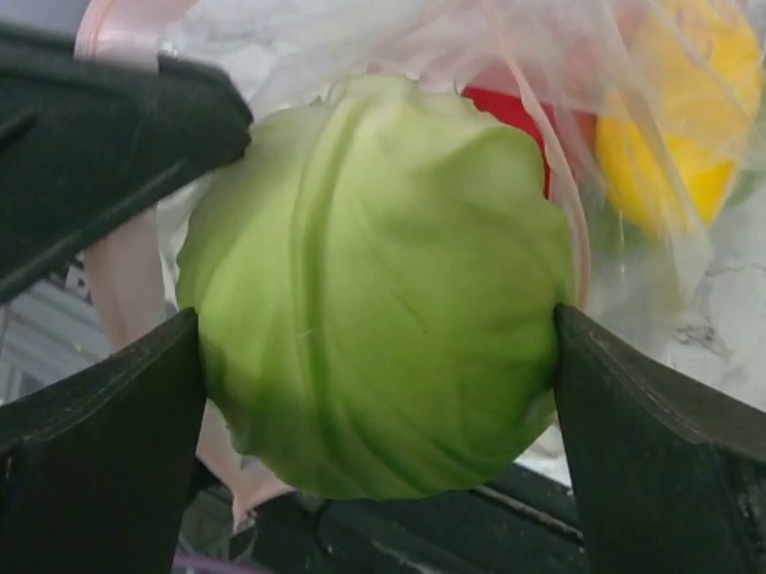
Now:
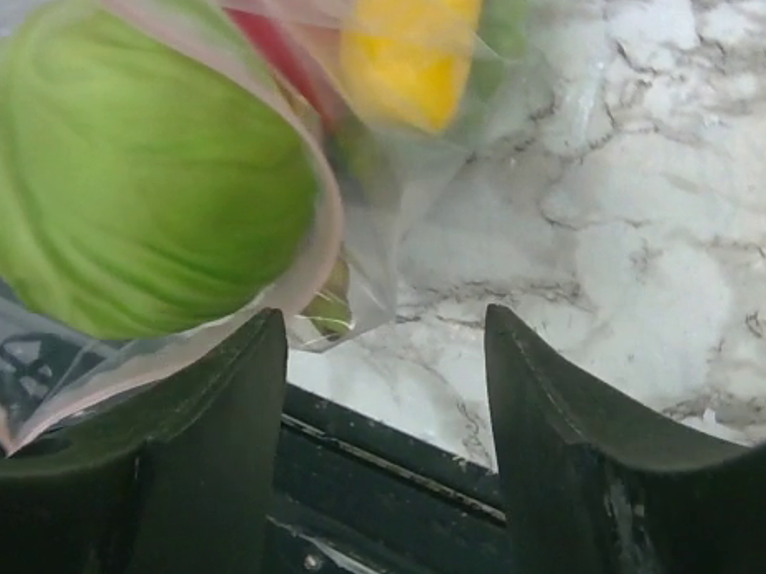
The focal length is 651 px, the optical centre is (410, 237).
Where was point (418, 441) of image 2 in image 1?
[537, 474]
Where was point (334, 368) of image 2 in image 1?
hidden
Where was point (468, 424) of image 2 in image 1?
hidden
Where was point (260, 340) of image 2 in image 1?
on the gripper
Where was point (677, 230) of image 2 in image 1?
out of view
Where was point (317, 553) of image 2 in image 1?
out of view
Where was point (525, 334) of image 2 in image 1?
on the gripper
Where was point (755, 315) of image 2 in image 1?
out of view
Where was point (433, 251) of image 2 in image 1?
hidden
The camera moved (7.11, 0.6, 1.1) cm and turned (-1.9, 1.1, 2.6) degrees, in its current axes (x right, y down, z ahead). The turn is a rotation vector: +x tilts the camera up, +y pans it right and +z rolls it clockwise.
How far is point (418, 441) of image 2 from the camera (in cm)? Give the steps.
Same point in image 1: (537, 474)
Lens distortion: small
Without the rotation = (537, 474) rotated by (1.9, -1.1, -2.6) degrees = (533, 443)
Disparity in x = 533 − 418 = 115 px
Pixels from centre = 533 − 410 = 123 px
Depth = (focal length × move right − pixels from centre × move ahead) ÷ disparity = (651 × 7.11 − 123 × 1.1) ÷ 115 = (4628.61 − 135.3) ÷ 115 = 4493.31 ÷ 115 = 39.1 cm
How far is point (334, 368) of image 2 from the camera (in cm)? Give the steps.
Same point in image 1: hidden, so can't triangulate
Depth ≈ 41.5 cm
